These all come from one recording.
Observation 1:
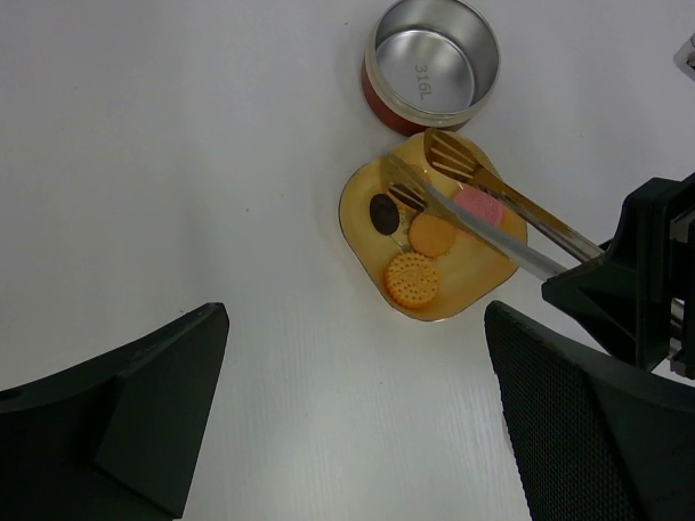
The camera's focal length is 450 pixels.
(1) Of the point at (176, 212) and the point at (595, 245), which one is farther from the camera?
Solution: The point at (176, 212)
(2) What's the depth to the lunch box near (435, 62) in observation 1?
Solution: 412 mm
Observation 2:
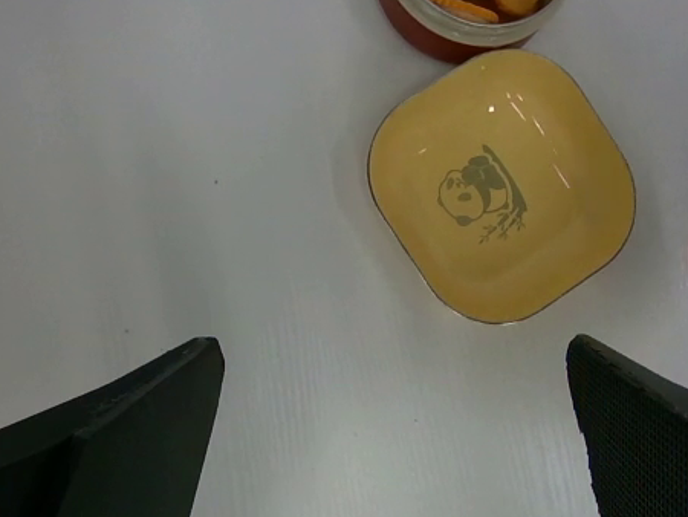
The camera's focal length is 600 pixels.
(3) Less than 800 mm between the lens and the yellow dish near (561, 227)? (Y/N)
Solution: Y
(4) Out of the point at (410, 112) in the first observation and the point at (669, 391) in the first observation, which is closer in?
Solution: The point at (669, 391) in the first observation
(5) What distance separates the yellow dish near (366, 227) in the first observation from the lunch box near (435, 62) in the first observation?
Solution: 174 mm
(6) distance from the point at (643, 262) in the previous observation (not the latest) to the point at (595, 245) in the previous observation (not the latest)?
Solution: 106 mm
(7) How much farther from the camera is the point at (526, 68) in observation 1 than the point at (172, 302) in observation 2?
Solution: 75 mm
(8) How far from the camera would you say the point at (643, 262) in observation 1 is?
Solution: 189 mm
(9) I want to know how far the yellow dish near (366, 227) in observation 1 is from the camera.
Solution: 380 mm
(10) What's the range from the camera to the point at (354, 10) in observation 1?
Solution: 420 mm
